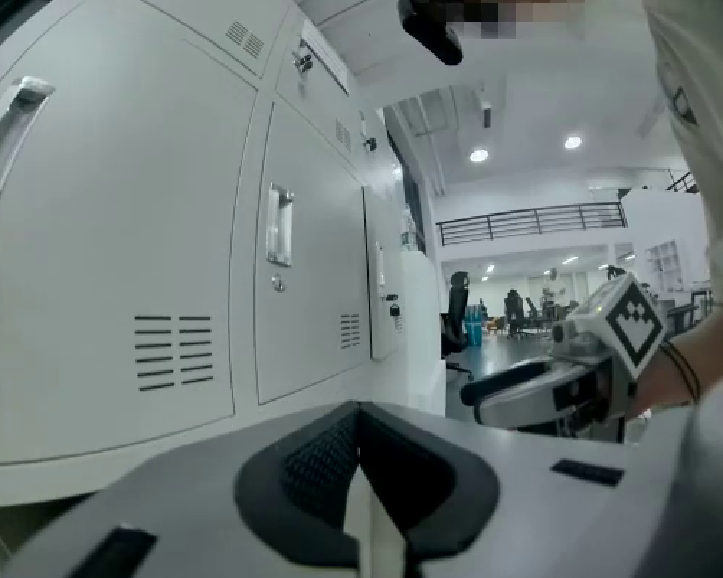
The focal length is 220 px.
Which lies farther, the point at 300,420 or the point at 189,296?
the point at 189,296

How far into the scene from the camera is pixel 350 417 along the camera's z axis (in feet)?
0.317

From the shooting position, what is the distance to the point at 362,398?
1.369 feet

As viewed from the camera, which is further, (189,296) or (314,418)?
(189,296)

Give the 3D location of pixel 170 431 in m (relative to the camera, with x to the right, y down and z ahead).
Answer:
(-0.156, 0.117, 0.121)

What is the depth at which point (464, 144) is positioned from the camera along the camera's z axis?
456.2cm

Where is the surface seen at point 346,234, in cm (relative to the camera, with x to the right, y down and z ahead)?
(-2.9, -10.8, 42.3)

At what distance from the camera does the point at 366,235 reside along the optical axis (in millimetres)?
508

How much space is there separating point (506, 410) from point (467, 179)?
729.0 centimetres

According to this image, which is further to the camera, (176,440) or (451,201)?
(451,201)

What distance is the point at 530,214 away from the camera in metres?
5.225

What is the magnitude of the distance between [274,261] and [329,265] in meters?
0.119

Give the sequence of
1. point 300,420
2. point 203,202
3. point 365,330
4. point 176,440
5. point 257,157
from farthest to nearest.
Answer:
point 365,330
point 257,157
point 203,202
point 176,440
point 300,420

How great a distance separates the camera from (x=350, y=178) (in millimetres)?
468

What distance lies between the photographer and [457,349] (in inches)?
85.00

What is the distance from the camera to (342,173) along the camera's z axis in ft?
1.422

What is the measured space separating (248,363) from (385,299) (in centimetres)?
37.6

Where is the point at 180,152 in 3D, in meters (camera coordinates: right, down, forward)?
(-0.168, -0.133, 0.150)

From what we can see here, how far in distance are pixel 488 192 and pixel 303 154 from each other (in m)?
7.084

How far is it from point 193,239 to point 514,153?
273.01 inches

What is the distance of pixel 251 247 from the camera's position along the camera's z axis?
22.4cm

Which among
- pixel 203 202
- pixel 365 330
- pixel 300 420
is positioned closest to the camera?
pixel 300 420

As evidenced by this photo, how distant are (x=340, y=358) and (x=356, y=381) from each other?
0.258 feet
